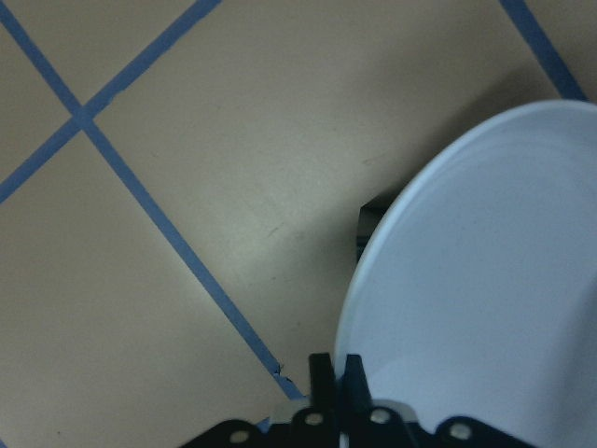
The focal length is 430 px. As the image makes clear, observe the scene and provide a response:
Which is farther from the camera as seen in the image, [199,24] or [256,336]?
[256,336]

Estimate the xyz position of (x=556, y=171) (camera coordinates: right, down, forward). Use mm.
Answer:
(120, -26, 203)

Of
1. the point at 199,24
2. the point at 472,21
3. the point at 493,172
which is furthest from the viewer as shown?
the point at 199,24

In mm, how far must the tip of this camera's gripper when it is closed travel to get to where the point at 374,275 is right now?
56

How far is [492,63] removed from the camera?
0.231m

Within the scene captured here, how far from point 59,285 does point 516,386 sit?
0.965 feet

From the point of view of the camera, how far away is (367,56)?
240 millimetres

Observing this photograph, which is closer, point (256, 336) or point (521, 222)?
point (521, 222)

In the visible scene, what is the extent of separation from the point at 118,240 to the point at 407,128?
19.8cm

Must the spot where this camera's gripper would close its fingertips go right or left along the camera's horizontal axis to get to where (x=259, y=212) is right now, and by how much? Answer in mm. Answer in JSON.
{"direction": "left", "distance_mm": 38}

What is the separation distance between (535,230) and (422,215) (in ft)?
0.211

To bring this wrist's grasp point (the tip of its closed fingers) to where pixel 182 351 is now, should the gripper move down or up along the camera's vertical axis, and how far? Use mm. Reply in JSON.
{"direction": "down", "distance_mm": 29}

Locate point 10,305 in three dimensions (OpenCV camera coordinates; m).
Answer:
(-0.210, 0.058, 0.312)

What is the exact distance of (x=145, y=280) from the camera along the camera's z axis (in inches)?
11.44

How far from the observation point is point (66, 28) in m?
0.263

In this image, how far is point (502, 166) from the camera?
0.640ft

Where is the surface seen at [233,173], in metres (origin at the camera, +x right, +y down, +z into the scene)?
(-0.041, -0.032, 0.266)

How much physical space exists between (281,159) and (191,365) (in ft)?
0.510

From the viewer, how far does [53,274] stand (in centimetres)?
30.1

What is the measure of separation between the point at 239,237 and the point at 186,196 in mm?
42

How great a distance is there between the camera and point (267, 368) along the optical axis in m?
0.290

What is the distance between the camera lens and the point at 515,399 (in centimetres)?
22.4

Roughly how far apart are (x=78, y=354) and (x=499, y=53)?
333 mm

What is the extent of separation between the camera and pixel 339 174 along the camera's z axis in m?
0.256

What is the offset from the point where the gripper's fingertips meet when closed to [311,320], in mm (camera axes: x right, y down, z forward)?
(-6, 4, 118)

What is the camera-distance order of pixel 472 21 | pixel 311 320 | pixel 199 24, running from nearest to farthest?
pixel 472 21 → pixel 199 24 → pixel 311 320

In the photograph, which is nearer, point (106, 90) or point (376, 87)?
point (376, 87)
